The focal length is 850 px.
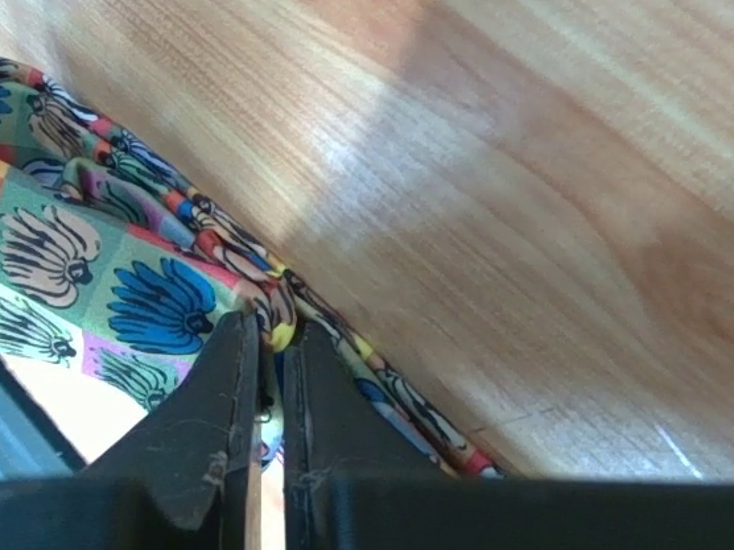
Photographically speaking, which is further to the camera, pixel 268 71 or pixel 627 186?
pixel 268 71

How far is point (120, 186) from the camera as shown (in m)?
0.152

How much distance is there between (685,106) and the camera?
8.5cm

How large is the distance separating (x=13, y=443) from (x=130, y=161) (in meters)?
0.282

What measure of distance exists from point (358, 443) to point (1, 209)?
0.291 feet

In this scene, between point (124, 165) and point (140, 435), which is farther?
point (124, 165)

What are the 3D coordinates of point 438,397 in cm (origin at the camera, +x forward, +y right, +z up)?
(13.9, 1.1, -2.0)

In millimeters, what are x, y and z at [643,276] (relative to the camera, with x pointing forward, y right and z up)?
(99, 31, 0)

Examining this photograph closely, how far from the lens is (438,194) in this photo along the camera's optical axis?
11.4cm

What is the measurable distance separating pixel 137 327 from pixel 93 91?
52 millimetres

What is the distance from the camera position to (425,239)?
0.397 ft

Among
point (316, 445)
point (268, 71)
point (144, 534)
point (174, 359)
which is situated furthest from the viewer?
point (174, 359)

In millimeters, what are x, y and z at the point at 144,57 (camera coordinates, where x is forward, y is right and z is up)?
(146, -39, 38)

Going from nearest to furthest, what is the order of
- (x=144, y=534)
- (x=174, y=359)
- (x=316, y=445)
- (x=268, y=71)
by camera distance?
(x=144, y=534) < (x=316, y=445) < (x=268, y=71) < (x=174, y=359)

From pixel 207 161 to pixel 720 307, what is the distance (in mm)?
89

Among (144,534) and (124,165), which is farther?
(124,165)

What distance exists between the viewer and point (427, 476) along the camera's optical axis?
36 millimetres

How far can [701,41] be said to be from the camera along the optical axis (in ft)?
0.263

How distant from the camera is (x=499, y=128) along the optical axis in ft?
0.333

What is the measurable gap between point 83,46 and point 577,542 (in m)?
0.150

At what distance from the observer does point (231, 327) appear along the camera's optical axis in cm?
13.5

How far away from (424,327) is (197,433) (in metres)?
0.049

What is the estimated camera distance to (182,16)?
0.132m
